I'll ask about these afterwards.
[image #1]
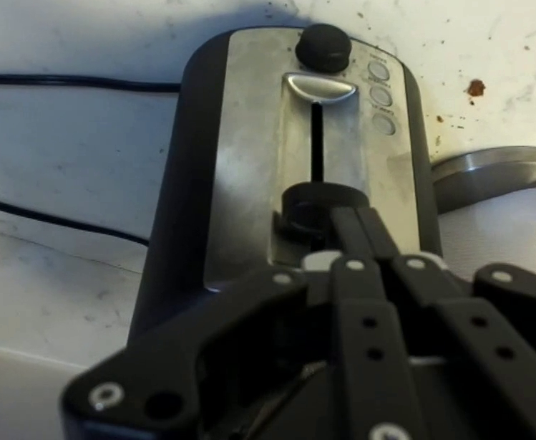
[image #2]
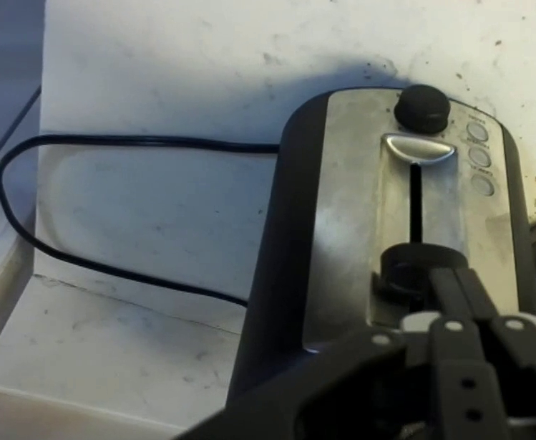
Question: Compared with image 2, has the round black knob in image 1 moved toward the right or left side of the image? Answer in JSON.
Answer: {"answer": "left"}

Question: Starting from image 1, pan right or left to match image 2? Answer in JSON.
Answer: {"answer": "left"}

